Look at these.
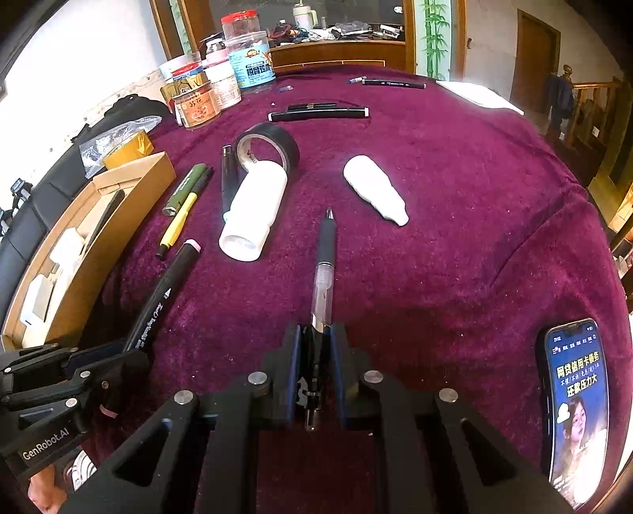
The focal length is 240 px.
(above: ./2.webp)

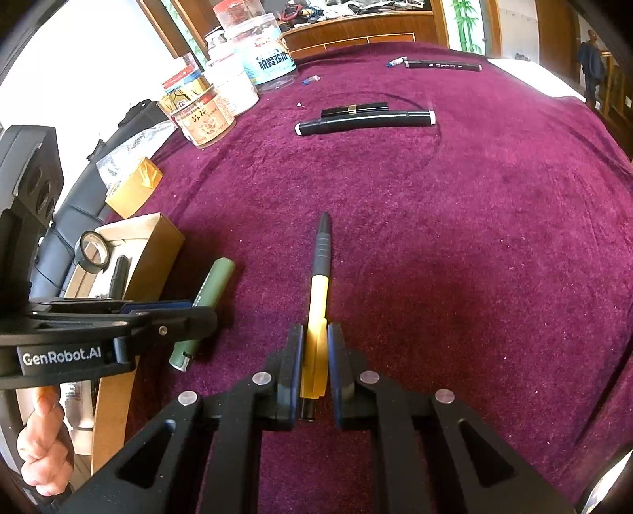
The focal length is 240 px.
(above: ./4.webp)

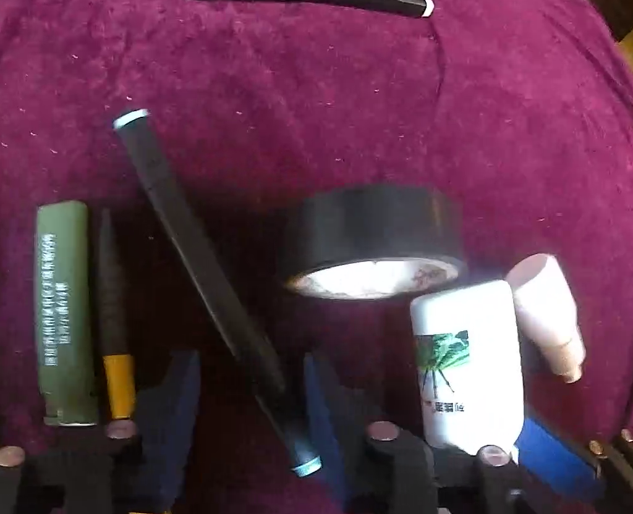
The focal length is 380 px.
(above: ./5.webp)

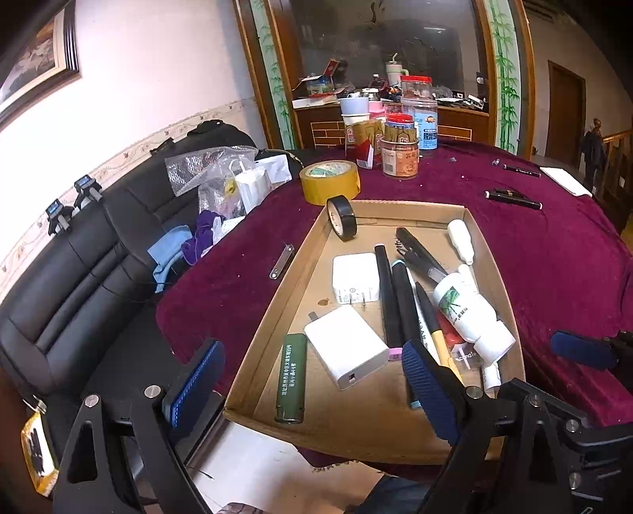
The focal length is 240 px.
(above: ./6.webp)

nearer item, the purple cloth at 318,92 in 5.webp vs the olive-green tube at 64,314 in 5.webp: the olive-green tube
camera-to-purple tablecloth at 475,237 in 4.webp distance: 13 centimetres
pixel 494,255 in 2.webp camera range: 14 centimetres
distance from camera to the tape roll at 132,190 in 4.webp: 29 centimetres
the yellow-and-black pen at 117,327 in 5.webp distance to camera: 11 centimetres
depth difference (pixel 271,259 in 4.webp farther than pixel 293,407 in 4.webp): 10 centimetres
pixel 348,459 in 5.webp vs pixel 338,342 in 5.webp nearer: pixel 348,459 in 5.webp
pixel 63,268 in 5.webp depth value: 11 centimetres
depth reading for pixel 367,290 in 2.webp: 14 centimetres
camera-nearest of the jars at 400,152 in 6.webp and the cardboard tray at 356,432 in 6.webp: the cardboard tray
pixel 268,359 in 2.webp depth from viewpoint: 9 centimetres
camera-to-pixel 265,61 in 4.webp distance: 32 centimetres
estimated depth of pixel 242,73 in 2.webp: 41 centimetres
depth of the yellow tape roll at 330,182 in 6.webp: 39 centimetres
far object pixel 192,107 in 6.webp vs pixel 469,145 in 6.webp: pixel 192,107 in 6.webp
